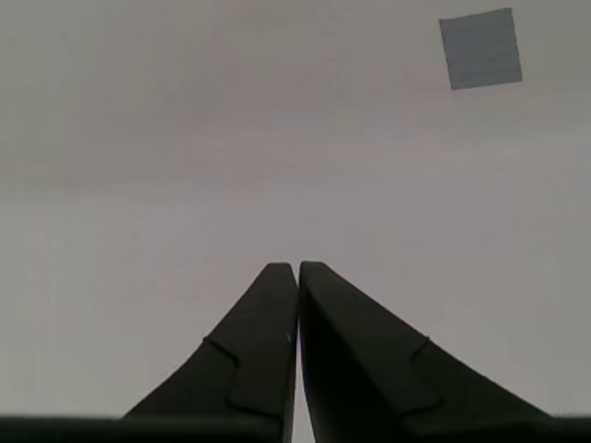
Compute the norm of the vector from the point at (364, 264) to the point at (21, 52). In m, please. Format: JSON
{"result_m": 0.128}
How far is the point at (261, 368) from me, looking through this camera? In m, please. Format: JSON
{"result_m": 0.066}
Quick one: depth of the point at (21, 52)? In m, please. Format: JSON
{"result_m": 0.186}
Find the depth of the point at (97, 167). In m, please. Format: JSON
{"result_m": 0.188}
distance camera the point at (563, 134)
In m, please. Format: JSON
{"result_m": 0.199}
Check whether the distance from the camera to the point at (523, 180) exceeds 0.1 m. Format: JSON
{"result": true}
